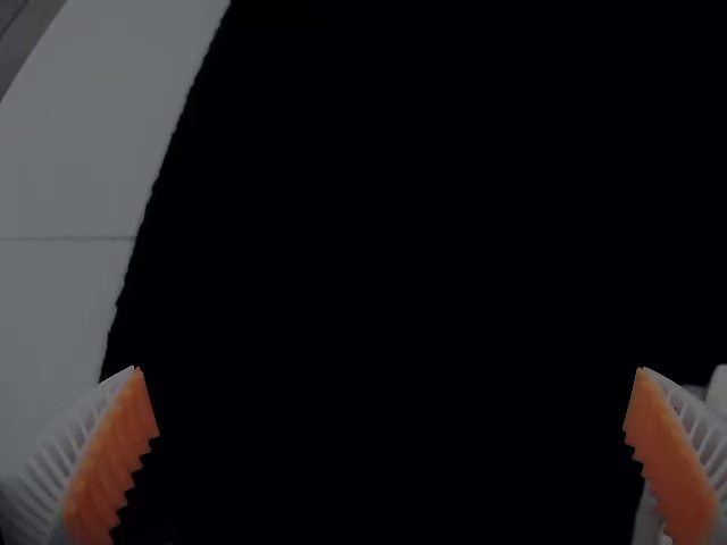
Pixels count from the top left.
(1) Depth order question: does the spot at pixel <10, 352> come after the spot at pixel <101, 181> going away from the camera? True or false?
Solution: false
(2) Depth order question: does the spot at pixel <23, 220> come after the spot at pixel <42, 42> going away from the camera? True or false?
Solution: false
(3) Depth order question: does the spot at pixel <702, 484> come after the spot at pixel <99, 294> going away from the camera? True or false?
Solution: false
